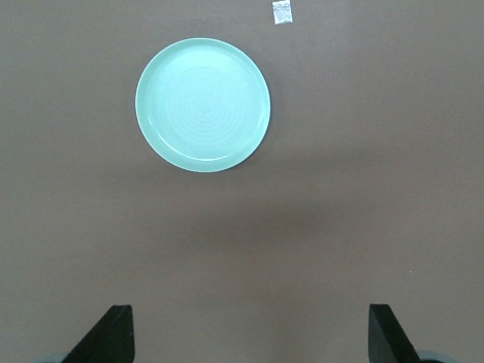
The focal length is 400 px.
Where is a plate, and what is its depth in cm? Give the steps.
Position in the image: (203, 102)
Edges: (135, 105), (269, 105)
Apparent size = 269 − 135 = 134 px
True size ≈ 18.5 cm
Distance from the camera = focal length × true size ÷ apparent size = 400 × 18.5 ÷ 134 = 55.2 cm
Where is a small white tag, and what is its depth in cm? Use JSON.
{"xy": [281, 6], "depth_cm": 54.2}
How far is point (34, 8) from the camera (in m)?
0.530
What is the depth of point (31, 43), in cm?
53.9
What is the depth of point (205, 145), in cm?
57.8
